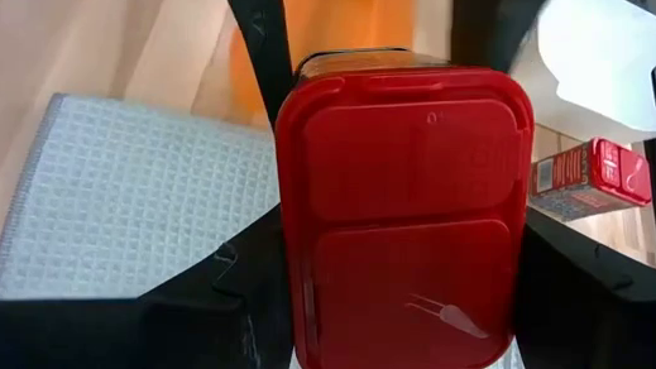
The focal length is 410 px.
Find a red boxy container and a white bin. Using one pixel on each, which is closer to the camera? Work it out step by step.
Red boxy container: at (403, 134), depth ≈ 7.2 cm
White bin: at (598, 43), depth ≈ 49.2 cm
Compare the depths: 7.2 < 49.2
Answer: red boxy container
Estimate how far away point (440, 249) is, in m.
0.078
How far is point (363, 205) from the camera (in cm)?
7.4
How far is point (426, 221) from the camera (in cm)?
7.6
